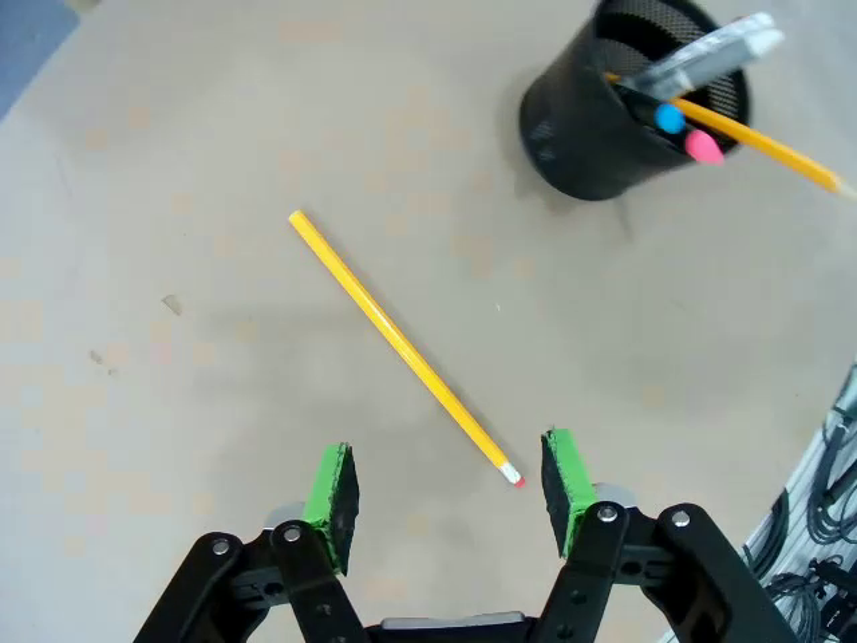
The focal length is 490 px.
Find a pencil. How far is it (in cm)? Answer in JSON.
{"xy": [326, 253], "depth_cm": 23.4}
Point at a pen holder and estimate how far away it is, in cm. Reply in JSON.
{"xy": [587, 146], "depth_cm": 19.2}
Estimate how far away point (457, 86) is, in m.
0.242
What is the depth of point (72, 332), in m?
0.223
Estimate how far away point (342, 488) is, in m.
0.127
